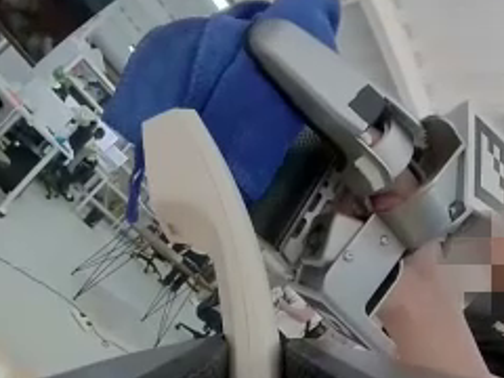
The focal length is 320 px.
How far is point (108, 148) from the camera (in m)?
4.212
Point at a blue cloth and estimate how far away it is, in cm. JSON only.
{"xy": [196, 64], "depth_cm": 15.1}
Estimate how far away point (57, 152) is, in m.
2.425
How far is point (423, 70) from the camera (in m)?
2.104
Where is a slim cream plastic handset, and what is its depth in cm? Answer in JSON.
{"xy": [196, 200], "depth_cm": 11.9}
